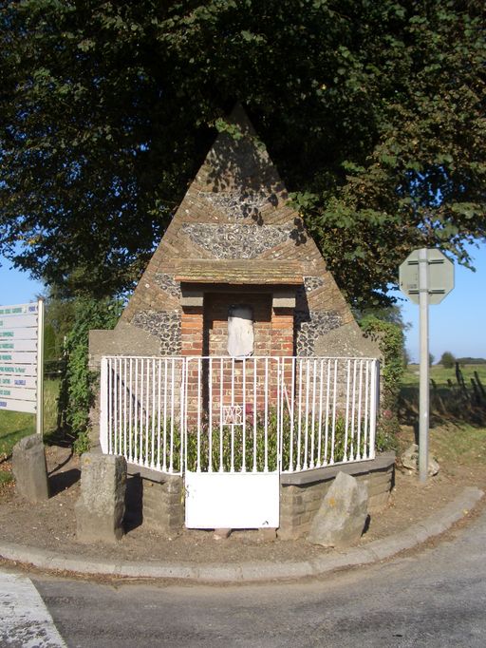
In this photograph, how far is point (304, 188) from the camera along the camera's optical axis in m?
9.72

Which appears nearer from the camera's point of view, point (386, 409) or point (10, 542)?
point (10, 542)

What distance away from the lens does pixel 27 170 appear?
11.2 meters

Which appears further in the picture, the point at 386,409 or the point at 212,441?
the point at 386,409

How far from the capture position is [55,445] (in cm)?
1009

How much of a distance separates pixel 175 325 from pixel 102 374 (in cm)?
172

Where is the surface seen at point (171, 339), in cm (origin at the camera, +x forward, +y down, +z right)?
(854, 22, -103)

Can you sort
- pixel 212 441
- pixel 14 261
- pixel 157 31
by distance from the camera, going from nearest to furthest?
pixel 212 441 < pixel 157 31 < pixel 14 261

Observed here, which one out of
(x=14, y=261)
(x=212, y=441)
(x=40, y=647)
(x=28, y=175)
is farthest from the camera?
(x=14, y=261)

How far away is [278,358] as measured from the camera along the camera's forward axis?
606 centimetres

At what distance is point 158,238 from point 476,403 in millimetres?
8397

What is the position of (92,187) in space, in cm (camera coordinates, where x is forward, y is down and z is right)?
(1160, -266, -294)

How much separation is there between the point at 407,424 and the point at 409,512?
17.0ft

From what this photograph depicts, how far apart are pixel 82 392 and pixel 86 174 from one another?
15.5ft

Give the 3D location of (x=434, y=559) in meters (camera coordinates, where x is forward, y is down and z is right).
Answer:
(5.66, 2.24, 1.82)

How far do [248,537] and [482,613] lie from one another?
2.34 meters

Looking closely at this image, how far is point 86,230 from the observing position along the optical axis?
12.4 m

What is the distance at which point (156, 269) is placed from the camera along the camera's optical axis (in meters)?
8.66

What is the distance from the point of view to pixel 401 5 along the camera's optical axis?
32.1ft

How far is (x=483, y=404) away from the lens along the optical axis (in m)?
14.2

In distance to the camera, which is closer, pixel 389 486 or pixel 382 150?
pixel 389 486

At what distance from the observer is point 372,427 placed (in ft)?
22.9

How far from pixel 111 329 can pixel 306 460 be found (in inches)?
161
